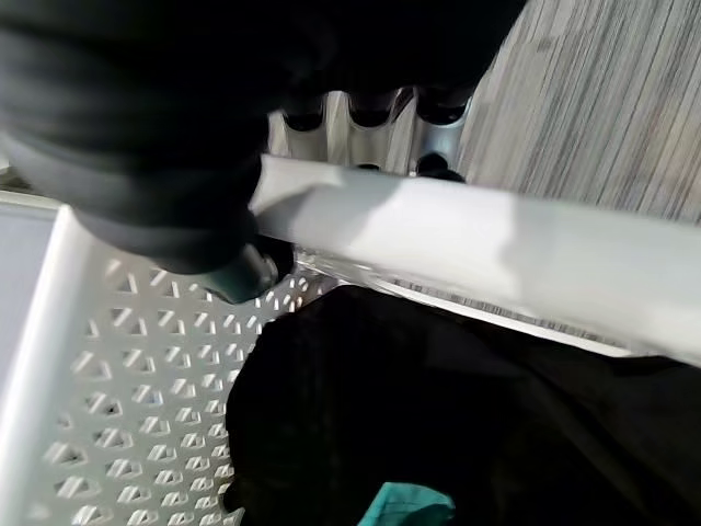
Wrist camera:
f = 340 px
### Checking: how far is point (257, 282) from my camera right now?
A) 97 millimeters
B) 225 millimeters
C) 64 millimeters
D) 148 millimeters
A) 97 millimeters

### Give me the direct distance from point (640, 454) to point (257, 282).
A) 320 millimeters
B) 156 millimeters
B) 156 millimeters

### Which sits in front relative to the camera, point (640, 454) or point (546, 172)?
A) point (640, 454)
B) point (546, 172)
A) point (640, 454)

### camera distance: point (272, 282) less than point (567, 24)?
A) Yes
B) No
A) Yes

